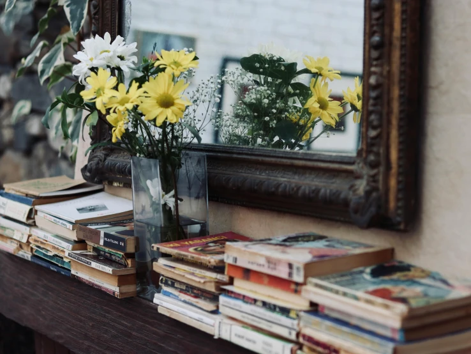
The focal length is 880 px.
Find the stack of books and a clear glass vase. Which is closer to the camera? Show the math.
Stack of books: pixel (193, 279), depth ≈ 116.1 cm
Clear glass vase: pixel (166, 209), depth ≈ 128.5 cm
Compare the depths: 116.1 < 128.5
Closer to the camera: stack of books
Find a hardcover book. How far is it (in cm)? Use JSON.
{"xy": [304, 255], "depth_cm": 105.6}
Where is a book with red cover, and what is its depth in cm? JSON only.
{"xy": [201, 248], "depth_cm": 119.2}
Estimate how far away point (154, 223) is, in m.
1.29
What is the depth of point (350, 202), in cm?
113.1
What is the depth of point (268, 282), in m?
1.07
